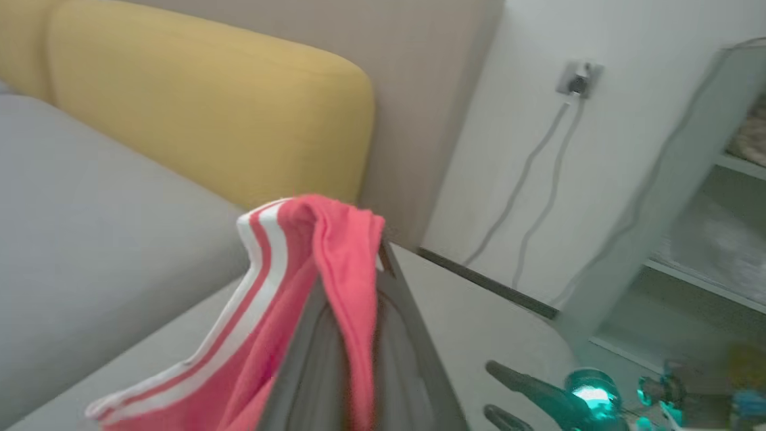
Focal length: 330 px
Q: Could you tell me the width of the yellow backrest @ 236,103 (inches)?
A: 15.4 in
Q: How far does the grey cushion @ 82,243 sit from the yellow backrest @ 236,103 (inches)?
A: 15.2 in
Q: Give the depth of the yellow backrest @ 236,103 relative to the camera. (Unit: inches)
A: 28.0 in
